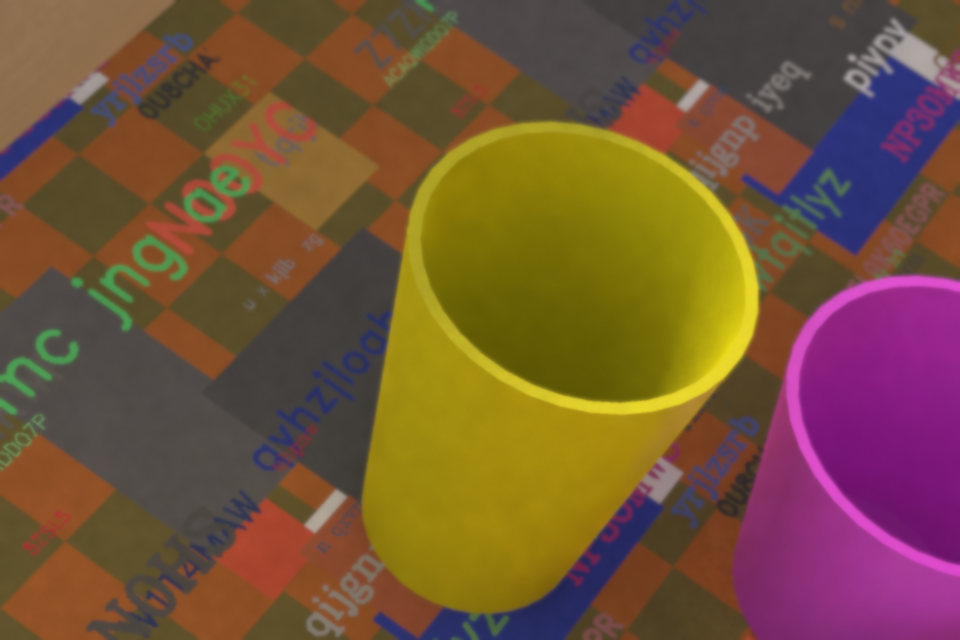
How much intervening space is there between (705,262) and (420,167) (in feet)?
0.48

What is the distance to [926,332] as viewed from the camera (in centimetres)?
64.4

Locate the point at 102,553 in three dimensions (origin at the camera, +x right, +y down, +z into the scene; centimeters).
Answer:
(-9.2, 5.7, 62.5)

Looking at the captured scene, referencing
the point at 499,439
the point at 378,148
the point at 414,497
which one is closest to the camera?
the point at 499,439

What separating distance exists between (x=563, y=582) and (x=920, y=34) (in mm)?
246

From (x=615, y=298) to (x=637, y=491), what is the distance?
7.1 cm

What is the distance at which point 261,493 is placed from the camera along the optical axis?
646mm

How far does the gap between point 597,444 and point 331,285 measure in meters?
0.15

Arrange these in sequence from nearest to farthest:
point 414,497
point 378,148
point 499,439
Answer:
1. point 499,439
2. point 414,497
3. point 378,148

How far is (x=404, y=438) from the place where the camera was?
23.46 inches

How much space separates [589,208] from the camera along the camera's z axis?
611 millimetres

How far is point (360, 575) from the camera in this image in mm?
639

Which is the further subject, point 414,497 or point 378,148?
point 378,148

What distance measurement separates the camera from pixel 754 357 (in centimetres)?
71.0

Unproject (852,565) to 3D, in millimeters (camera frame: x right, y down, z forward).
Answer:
(86, 57, 598)

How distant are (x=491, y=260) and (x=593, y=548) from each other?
0.284 feet

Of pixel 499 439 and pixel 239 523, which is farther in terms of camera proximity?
pixel 239 523

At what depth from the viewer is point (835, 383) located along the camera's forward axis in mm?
649

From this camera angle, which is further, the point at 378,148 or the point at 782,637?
the point at 378,148

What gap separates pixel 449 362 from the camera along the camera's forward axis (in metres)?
0.56

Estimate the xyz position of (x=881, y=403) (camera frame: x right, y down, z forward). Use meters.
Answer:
(0.103, 0.021, 0.661)

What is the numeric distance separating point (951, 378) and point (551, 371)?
0.333 feet

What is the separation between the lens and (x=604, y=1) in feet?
2.55
